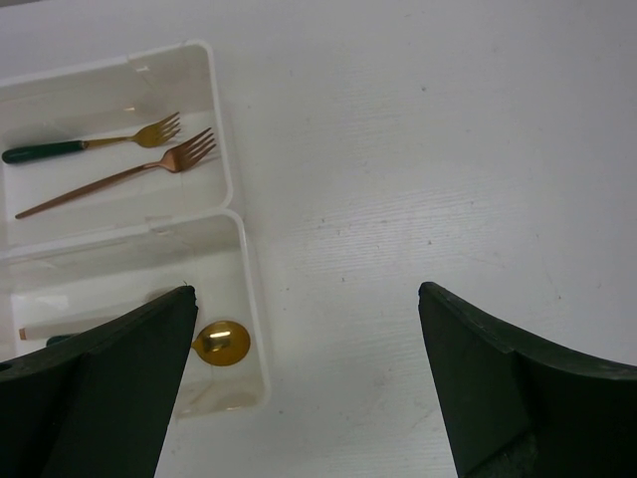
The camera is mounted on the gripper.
Relative to the gripper, how far over to the left or right is the copper fork at column 180, row 158? No need to be exact. Use a full sentence.
=> The left/right gap between the gripper fingers and the copper fork at column 180, row 158 measures 5 inches to the left.
Would you say the thin handle at column 106, row 181 is left or right of the gripper? Use a full sentence.
=> With the gripper as reference, the thin handle at column 106, row 181 sits to the left.
